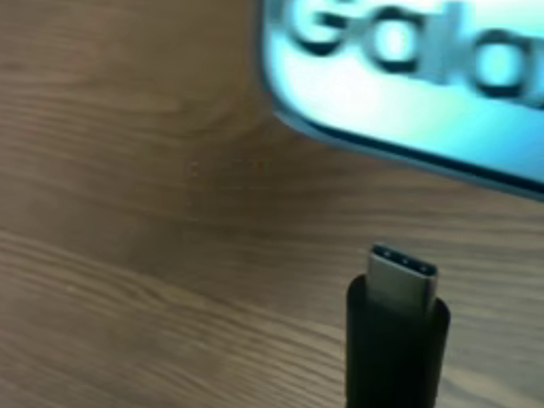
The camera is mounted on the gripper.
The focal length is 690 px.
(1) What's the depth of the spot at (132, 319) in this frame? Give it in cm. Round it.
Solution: 48 centimetres
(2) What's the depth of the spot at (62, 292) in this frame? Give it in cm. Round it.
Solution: 51 centimetres
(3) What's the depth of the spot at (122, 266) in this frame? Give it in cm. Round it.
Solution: 49 centimetres
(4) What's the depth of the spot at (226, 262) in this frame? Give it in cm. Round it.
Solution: 46 centimetres
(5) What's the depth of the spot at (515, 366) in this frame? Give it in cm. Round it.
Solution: 37 centimetres
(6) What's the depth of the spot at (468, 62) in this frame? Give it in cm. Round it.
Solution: 6 centimetres
